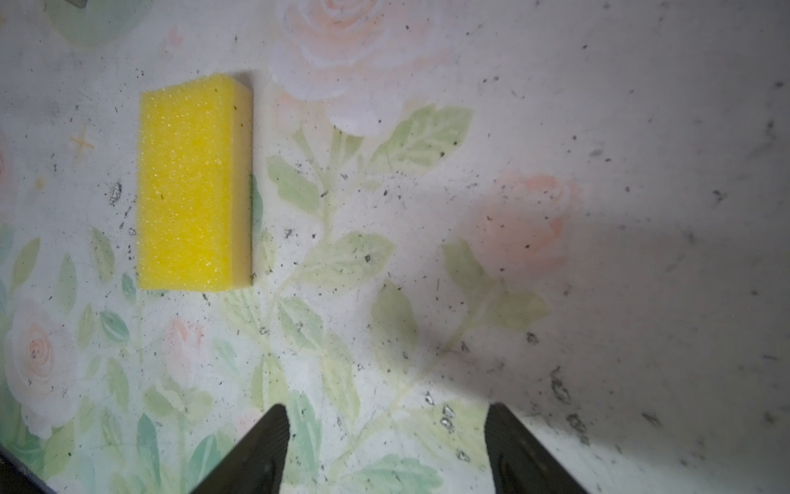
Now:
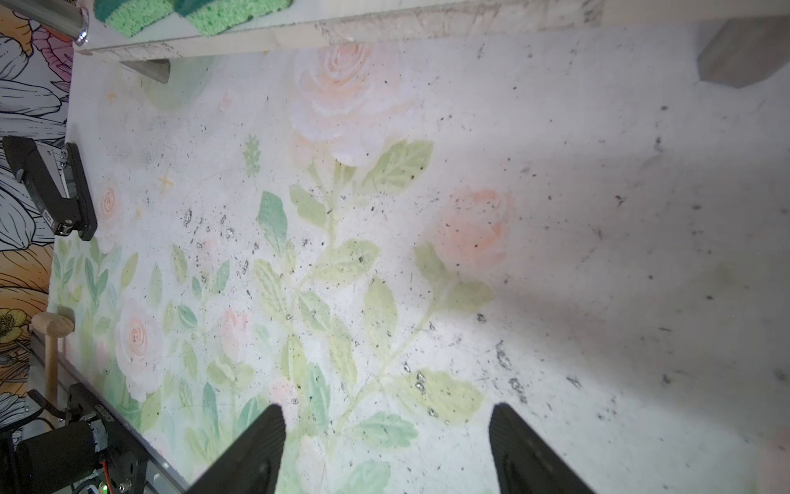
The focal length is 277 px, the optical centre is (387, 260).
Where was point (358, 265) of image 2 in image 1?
[364, 265]
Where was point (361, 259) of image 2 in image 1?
[367, 259]
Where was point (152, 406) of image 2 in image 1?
[61, 444]
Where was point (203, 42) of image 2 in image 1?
out of view
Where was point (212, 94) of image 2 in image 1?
[154, 28]
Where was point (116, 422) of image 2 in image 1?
[7, 464]
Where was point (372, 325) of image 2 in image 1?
[382, 343]
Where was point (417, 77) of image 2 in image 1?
[451, 24]
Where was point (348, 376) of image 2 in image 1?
[347, 408]
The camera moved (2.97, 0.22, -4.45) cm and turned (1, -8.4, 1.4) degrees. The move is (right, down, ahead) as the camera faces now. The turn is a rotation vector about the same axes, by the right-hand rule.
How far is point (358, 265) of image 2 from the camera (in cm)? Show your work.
In image 1: (364, 265)
Lens distortion: small
Without the rotation = (364, 265) rotated by (-1, 8.4, -1.4) degrees = (405, 270)
Shift in x = 405 - 358 = 47 px
Pixels from centre = 405 - 387 = 18 px
Depth = (focal length * move right - pixels from centre * move ahead) / shift = (277 * 2.97 - 18 * (-4.45)) / 47 = (822.69 - (-80.1)) / 47 = 902.79 / 47 = 19.2 cm
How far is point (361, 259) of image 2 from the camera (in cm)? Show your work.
In image 1: (367, 259)
Lens distortion: small
Without the rotation = (367, 259) rotated by (-1, 8.4, -1.4) degrees = (408, 264)
Shift in x = 408 - 361 = 47 px
Pixels from centre = 408 - 387 = 21 px
Depth = (focal length * move right - pixels from centre * move ahead) / shift = (277 * 2.97 - 21 * (-4.45)) / 47 = (822.69 - (-93.45)) / 47 = 916.14 / 47 = 19.5 cm
